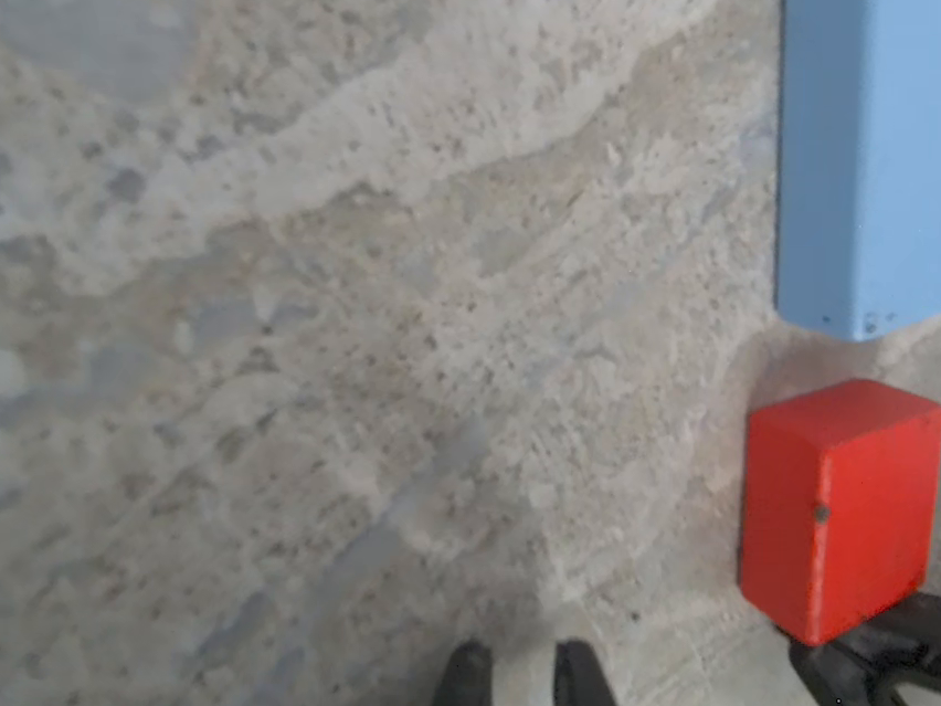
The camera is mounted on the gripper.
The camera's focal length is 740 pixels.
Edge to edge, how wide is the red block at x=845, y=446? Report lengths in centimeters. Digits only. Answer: 3.2
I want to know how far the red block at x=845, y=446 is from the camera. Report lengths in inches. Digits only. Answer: 4.2
